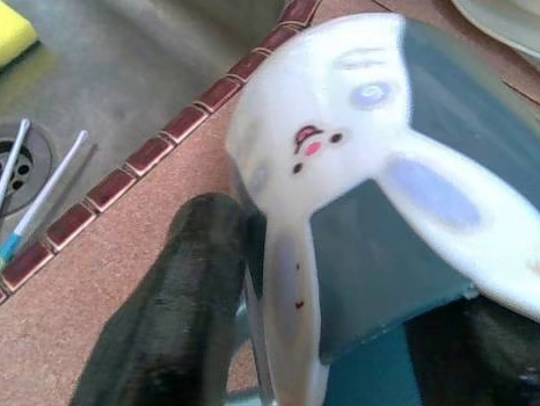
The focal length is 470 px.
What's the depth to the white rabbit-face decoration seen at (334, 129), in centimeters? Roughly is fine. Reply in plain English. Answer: The depth at the white rabbit-face decoration seen at (334, 129) is 9 centimeters.
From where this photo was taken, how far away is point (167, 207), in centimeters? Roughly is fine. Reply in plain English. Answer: The depth of point (167, 207) is 17 centimeters.
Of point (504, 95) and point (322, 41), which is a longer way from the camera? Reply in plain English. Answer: Of point (504, 95) and point (322, 41), the one farther from the camera is point (322, 41).
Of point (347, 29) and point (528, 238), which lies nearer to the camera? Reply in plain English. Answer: Of point (347, 29) and point (528, 238), the one in front from the camera's view is point (528, 238).
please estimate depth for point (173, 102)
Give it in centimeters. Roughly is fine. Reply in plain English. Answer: The camera is separated from point (173, 102) by 37 centimeters.
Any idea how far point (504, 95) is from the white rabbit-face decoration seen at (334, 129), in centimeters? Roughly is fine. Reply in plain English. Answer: The actual distance between point (504, 95) and the white rabbit-face decoration seen at (334, 129) is close to 3 centimeters.
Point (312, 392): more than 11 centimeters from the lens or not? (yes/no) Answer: no
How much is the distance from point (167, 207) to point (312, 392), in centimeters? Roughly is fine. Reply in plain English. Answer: Taking depth into account, point (167, 207) and point (312, 392) are 11 centimeters apart.
